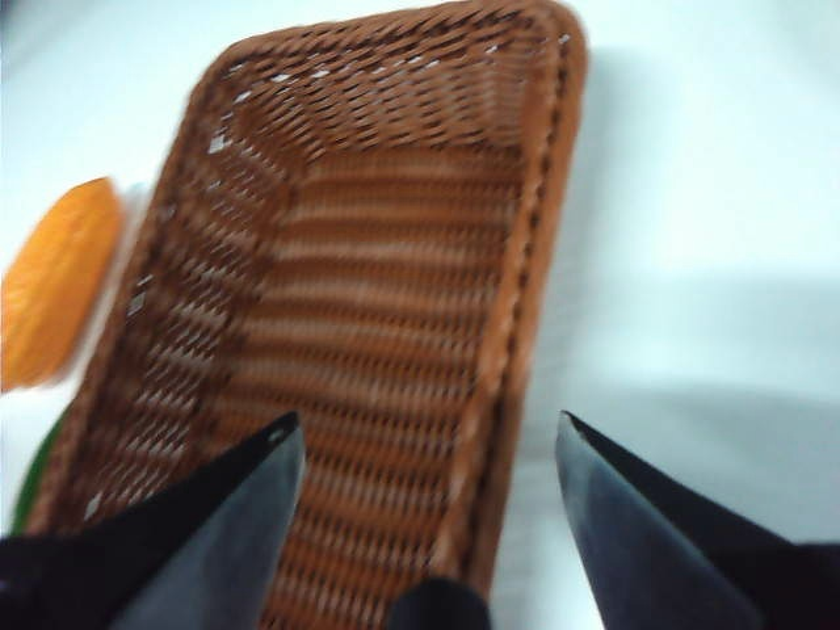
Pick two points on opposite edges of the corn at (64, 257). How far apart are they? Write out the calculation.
Actual size ≈ 13.0 cm
Edge pixels: (7, 390), (98, 179)
Apparent size = √((98 − 7)² + (390 − 179)²) = 230 px
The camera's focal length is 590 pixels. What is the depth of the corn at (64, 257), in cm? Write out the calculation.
Distance = focal length × actual size ÷ apparent size = 590 × 13.0 ÷ 230 = 33.3 cm
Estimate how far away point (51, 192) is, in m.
0.427
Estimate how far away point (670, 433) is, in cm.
22.1
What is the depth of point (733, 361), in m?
0.221
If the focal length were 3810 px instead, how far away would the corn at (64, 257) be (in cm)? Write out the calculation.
Distance = focal length × actual size ÷ apparent size = 3810 × 13.0 ÷ 230 = 215.3 cm
